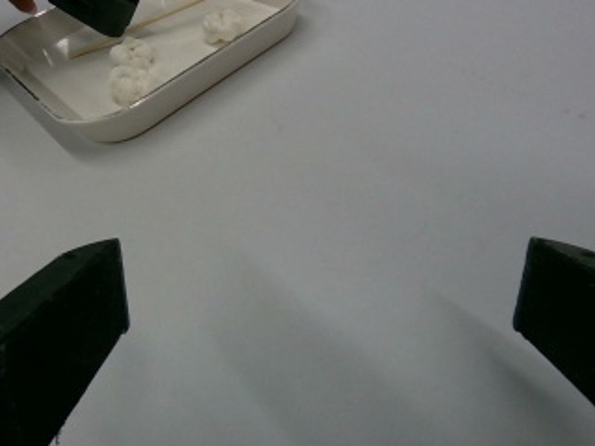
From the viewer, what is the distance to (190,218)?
15.2cm

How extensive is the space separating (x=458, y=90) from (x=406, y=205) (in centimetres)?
6.9

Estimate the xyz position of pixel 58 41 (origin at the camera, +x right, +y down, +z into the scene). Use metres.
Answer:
(-0.159, -0.121, 0.261)

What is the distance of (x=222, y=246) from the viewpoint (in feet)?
0.47

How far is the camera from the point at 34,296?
0.06 meters

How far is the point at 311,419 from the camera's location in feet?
0.34

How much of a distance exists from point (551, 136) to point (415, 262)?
0.252 feet

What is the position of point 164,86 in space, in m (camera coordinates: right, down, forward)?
(-0.059, -0.061, 0.177)

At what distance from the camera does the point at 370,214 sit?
0.14 m

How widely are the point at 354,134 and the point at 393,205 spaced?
0.133ft

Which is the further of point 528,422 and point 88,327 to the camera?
point 528,422

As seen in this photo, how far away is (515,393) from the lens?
10.2 cm

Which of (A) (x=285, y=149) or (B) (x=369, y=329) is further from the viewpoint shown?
(A) (x=285, y=149)

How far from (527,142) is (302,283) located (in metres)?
0.10

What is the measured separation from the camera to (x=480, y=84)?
0.579ft

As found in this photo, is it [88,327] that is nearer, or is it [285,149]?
[88,327]

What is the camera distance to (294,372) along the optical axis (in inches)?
4.39
